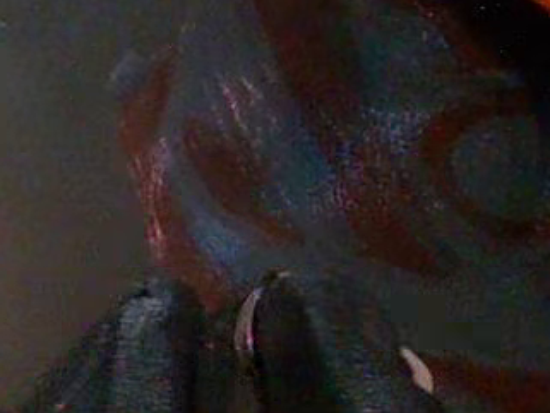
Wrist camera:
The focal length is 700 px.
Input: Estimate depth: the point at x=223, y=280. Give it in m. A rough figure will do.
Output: 0.14m.
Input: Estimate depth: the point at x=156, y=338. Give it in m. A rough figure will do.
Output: 0.08m.
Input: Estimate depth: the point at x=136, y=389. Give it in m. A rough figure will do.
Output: 0.07m.
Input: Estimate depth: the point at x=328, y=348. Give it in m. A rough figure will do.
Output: 0.08m.
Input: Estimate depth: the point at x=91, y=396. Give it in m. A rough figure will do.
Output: 0.07m.
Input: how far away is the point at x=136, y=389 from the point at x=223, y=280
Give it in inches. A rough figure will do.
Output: 3in.
